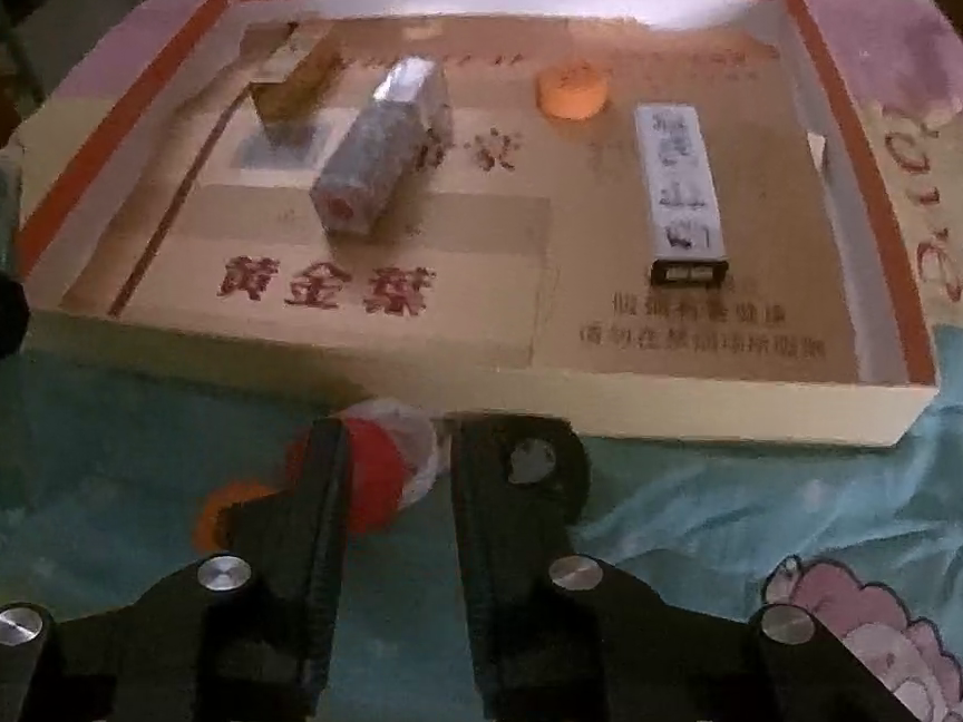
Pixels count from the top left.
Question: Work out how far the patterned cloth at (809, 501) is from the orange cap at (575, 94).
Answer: Approximately 17.3 cm.

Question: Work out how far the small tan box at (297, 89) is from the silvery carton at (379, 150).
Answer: Approximately 7.8 cm.

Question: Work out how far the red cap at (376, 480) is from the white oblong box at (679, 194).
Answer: Approximately 13.4 cm.

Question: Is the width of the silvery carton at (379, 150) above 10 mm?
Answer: Yes.

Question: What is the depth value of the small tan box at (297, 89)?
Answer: Approximately 29.8 cm.

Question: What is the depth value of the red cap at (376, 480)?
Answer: Approximately 16.2 cm.

